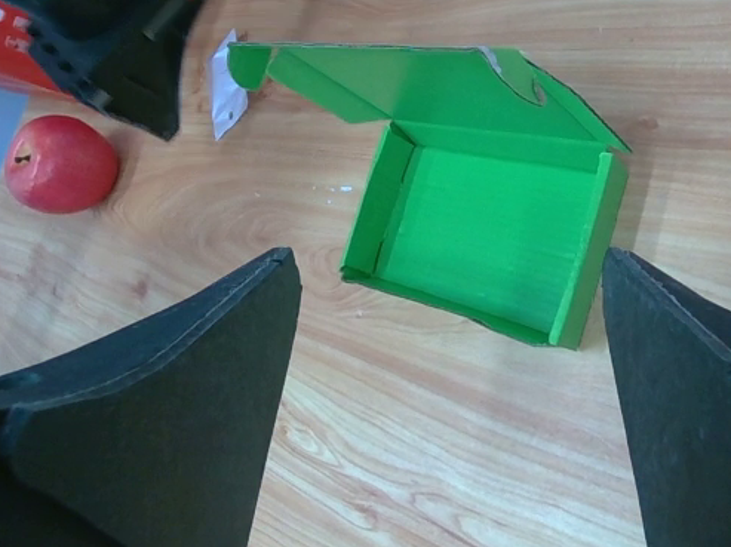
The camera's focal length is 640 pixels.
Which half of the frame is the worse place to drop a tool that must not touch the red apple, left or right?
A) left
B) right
A) left
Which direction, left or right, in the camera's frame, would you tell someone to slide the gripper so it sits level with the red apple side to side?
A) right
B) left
B) left
